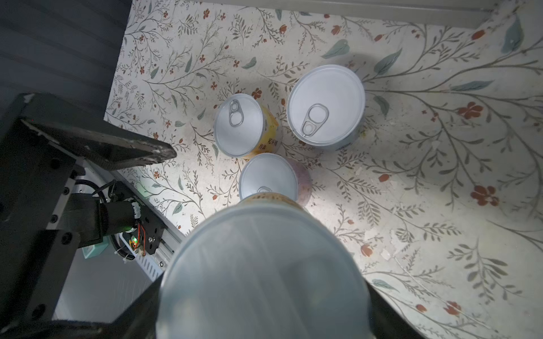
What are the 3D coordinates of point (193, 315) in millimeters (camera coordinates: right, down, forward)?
(-22, 46, 63)

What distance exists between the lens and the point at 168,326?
6.5cm

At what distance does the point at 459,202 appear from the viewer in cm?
18.3

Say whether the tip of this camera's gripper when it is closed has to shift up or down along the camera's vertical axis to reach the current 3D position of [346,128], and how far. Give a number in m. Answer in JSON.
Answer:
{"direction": "up", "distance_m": 0.083}

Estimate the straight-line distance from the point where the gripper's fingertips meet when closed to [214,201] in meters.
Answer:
0.247

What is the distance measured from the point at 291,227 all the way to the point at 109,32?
2.331ft

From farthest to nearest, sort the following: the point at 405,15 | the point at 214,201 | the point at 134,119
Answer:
1. the point at 134,119
2. the point at 214,201
3. the point at 405,15

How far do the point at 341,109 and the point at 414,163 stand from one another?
10.0 cm

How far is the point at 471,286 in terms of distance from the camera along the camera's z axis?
6.94 inches

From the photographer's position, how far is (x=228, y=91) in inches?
12.76

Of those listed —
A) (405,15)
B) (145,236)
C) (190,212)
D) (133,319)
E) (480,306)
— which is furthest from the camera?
(145,236)

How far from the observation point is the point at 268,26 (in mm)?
292

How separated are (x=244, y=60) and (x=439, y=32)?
0.799ft

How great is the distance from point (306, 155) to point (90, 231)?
1.268 feet

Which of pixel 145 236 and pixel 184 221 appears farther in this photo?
pixel 145 236

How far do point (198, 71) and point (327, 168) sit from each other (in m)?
0.289

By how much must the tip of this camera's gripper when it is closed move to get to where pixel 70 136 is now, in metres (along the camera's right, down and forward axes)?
(-0.119, -0.068, 0.025)

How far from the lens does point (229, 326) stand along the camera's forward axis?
0.061 metres

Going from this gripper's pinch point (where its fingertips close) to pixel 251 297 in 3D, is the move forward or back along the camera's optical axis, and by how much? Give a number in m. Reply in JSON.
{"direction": "back", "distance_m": 0.033}

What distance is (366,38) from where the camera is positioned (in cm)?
22.8

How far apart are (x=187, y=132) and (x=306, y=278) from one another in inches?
14.00

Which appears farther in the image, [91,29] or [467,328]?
[91,29]

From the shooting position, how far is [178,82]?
387mm

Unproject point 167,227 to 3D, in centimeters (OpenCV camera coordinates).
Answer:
(-19.0, 11.7, 38.4)

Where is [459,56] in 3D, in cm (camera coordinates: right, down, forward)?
(19.5, -10.1, 18.7)

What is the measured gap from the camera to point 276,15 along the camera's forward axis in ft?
0.942

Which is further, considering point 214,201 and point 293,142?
point 214,201
